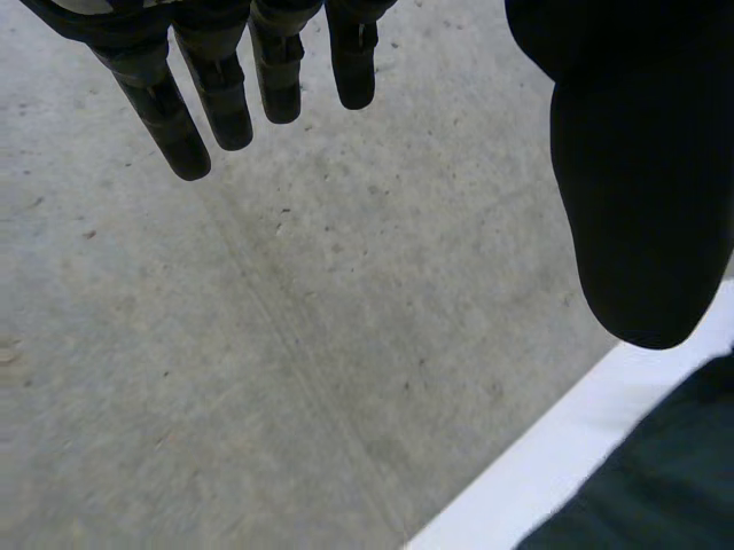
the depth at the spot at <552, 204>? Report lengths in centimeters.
75.3 centimeters

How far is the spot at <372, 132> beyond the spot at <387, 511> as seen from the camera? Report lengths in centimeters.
10.8 centimeters

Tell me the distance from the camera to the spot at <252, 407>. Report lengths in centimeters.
50.7 centimeters

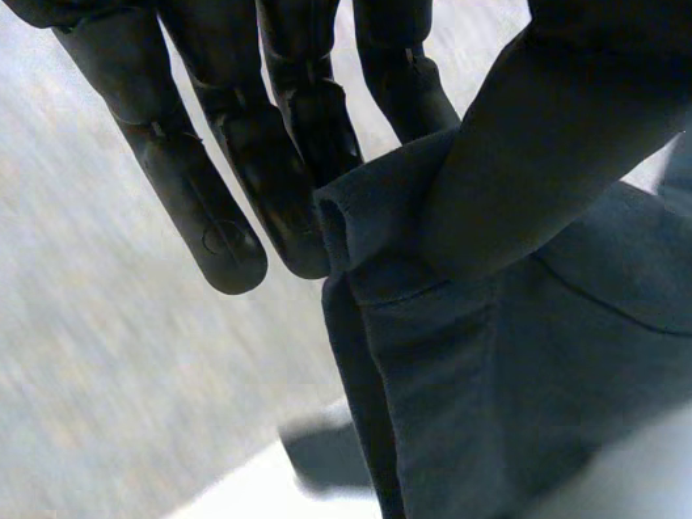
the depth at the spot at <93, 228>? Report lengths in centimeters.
55.4 centimeters

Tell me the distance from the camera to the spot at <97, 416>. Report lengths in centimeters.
54.7 centimeters

